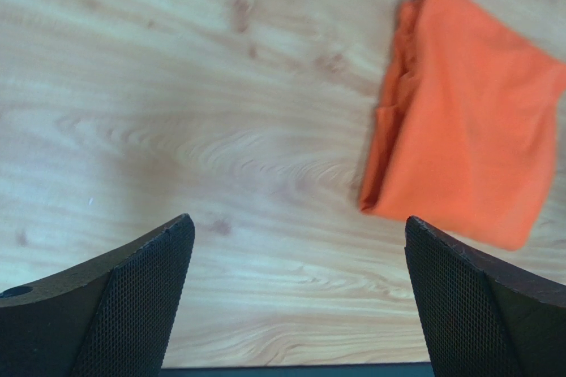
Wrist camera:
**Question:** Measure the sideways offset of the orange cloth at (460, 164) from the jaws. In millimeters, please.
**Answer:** right by 149 millimeters

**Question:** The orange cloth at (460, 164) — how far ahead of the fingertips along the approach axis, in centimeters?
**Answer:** 14.9 centimeters

